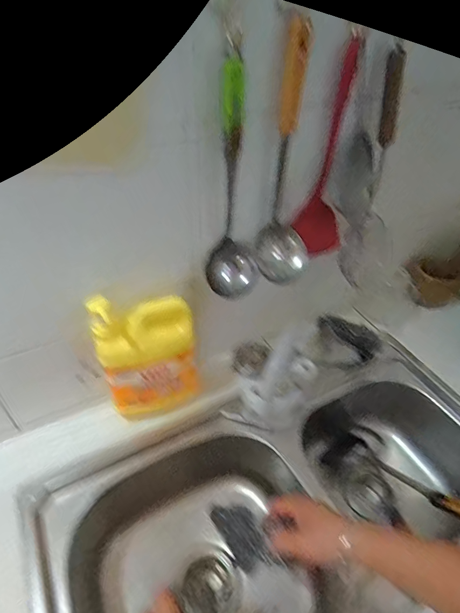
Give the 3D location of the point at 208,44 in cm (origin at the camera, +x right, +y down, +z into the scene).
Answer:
(-2.3, -28.1, 41.5)

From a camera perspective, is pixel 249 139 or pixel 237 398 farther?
pixel 237 398

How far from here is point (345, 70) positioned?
506 millimetres

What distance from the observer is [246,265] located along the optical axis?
614mm

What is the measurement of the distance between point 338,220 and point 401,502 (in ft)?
1.801

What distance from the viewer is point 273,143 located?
0.537m

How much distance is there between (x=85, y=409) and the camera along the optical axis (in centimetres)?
66.9

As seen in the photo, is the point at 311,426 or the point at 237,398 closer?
the point at 237,398

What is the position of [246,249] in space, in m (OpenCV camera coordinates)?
(0.027, -0.091, 0.613)

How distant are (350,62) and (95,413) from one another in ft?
2.162

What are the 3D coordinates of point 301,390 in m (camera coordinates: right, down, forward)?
(0.130, 0.151, 0.695)

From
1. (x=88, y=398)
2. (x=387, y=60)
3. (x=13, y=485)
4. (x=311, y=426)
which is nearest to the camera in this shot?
(x=387, y=60)

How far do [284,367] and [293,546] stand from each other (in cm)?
30.1

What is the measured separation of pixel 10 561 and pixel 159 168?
1.852ft

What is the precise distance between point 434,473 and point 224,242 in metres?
0.606

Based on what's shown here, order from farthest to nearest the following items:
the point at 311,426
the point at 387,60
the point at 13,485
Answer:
1. the point at 311,426
2. the point at 13,485
3. the point at 387,60

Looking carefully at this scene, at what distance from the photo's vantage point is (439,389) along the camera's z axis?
728mm

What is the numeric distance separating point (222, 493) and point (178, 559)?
0.431 feet

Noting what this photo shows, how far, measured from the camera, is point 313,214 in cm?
66.2

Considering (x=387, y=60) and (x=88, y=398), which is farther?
(x=88, y=398)

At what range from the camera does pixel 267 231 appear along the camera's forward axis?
619 mm

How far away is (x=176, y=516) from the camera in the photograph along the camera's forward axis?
712 millimetres

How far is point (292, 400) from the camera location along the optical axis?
68.9 centimetres
